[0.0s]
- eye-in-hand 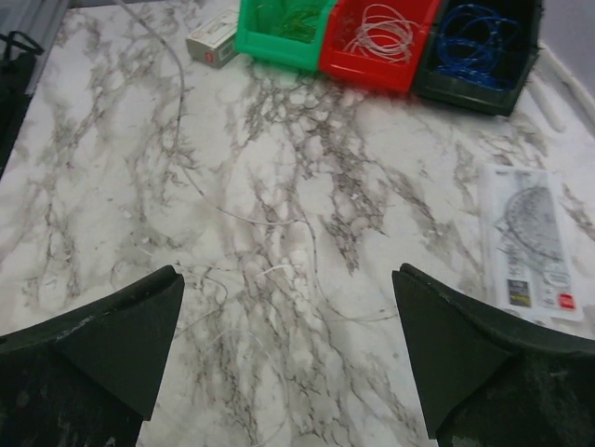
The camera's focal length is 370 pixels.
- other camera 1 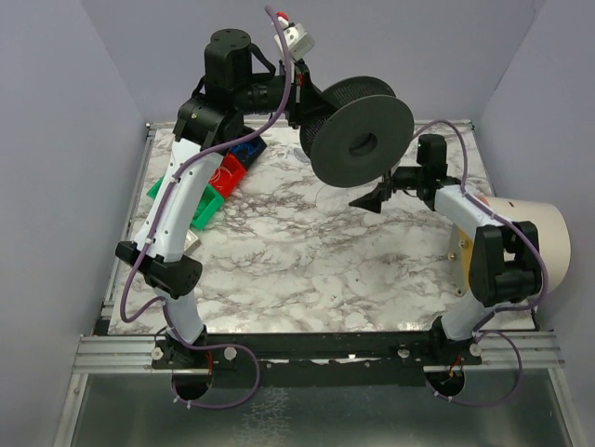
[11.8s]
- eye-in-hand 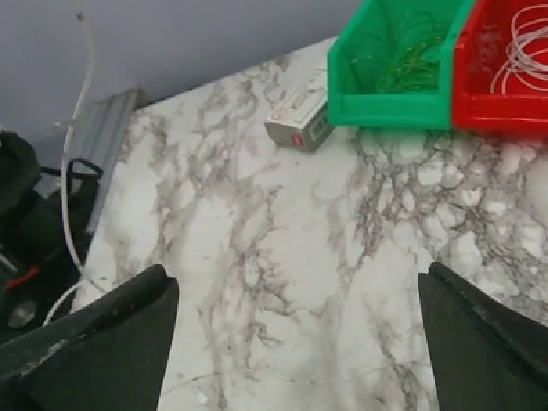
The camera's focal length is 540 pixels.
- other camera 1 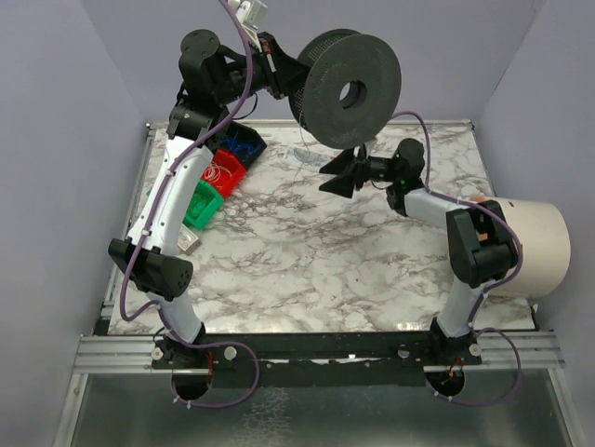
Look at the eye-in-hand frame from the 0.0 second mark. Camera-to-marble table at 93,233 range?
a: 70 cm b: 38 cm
b
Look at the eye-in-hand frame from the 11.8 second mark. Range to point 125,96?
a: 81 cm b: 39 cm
a
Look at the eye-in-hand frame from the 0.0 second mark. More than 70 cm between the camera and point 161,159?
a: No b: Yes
a
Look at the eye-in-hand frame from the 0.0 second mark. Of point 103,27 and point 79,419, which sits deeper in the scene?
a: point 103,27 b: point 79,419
a
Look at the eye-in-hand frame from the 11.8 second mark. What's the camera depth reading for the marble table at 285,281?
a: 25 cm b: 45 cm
b
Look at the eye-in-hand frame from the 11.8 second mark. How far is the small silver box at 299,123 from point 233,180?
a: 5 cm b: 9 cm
b
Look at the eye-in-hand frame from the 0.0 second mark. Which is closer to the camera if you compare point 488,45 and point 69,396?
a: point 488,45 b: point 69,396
b
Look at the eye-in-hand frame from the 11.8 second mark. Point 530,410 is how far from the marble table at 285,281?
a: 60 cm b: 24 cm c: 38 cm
c
